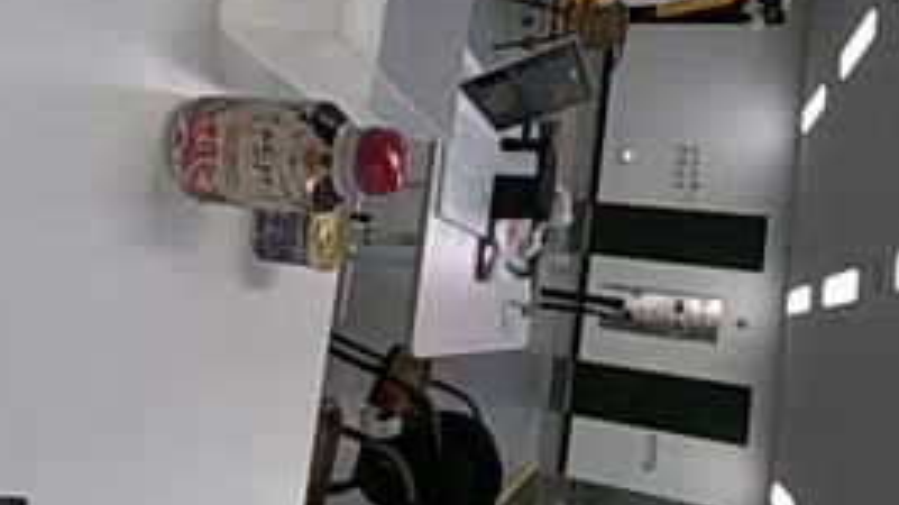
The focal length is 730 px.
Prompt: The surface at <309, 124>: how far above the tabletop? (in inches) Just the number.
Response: 3.6

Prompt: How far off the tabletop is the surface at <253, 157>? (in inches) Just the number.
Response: 2.4

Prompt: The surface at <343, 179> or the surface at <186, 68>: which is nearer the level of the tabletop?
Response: surface at <186, 68>

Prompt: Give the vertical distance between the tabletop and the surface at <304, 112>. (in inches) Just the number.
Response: 3.3

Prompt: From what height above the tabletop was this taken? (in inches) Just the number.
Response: 10.7

